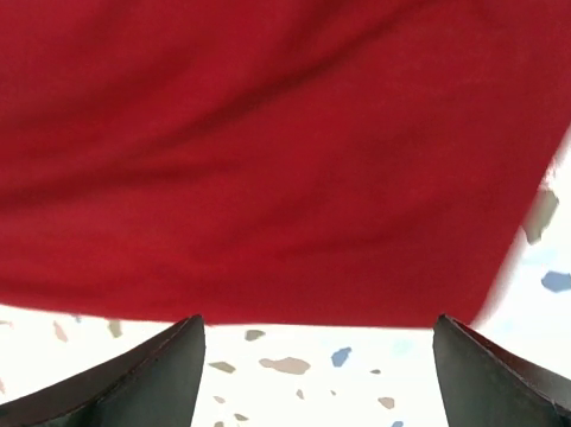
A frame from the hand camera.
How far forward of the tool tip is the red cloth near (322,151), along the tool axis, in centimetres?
roughly 10.5 cm

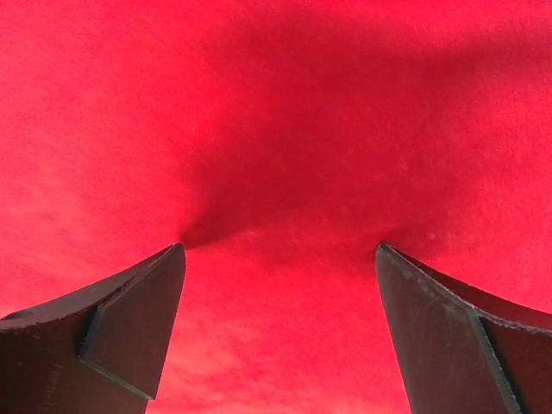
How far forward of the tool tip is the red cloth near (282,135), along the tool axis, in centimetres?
roughly 2.0 cm

